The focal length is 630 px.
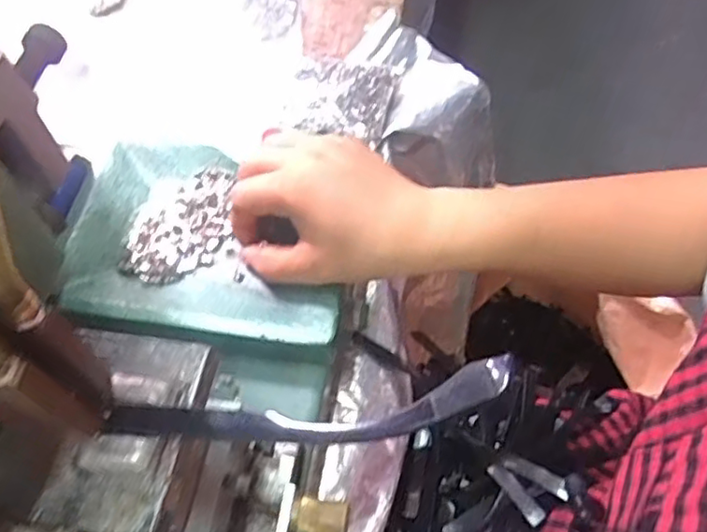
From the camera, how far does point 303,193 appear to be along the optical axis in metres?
0.372

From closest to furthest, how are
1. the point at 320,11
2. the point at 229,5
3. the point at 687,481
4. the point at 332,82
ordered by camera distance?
the point at 687,481
the point at 332,82
the point at 229,5
the point at 320,11

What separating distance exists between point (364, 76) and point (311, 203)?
326 mm

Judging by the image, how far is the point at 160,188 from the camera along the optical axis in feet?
1.588

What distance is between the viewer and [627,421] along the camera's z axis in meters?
0.563

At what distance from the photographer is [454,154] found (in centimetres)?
67.9

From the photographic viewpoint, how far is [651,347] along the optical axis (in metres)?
0.700

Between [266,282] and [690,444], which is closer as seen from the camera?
[690,444]

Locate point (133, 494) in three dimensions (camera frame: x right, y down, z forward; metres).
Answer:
(-0.079, 0.082, 0.228)

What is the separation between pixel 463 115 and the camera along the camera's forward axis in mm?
671

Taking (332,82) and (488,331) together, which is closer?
(332,82)

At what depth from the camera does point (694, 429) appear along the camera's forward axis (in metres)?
0.288

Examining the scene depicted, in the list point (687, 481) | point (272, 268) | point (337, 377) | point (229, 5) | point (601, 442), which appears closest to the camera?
point (687, 481)

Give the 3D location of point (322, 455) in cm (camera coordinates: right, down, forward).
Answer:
(-2.2, 13.0, 43.6)

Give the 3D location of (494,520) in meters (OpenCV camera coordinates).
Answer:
(0.105, 0.189, 0.472)

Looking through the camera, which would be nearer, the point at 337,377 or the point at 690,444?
the point at 690,444

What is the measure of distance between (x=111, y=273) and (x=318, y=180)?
0.168 metres

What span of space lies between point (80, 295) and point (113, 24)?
49.2cm

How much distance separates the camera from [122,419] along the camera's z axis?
0.230 meters

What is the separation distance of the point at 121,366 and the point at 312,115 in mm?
392

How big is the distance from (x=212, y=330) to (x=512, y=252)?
0.624 ft

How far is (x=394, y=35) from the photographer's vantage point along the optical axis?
75.9cm

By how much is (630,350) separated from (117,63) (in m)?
0.686
